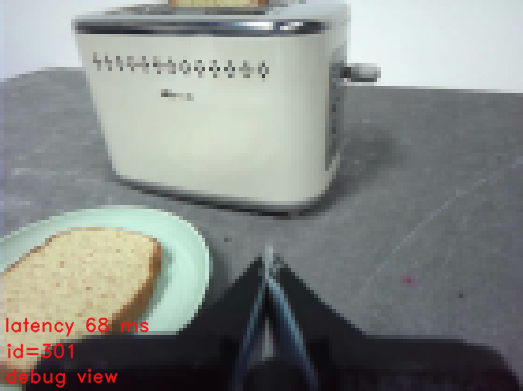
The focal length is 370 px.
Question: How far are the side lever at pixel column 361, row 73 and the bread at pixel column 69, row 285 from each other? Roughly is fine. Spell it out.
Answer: Thirty-one centimetres.

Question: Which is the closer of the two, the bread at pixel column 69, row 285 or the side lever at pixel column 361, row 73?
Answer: The bread.

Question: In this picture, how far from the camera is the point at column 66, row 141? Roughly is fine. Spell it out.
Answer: Fifty-five centimetres.

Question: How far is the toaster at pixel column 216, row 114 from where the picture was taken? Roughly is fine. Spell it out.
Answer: Thirty-one centimetres.

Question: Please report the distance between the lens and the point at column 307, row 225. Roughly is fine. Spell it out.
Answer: Thirty-five centimetres.

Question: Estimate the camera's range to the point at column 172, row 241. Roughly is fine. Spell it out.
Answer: Thirty-two centimetres.

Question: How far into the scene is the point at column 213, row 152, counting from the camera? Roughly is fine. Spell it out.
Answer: Thirty-four centimetres.

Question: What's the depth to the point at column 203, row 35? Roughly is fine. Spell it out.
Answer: Twenty-eight centimetres.

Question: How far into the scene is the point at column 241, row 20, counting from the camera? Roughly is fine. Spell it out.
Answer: Twenty-seven centimetres.

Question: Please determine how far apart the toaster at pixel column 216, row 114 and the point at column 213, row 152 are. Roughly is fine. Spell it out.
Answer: Four centimetres.

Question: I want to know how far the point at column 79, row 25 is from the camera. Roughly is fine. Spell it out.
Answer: Thirty-two centimetres.

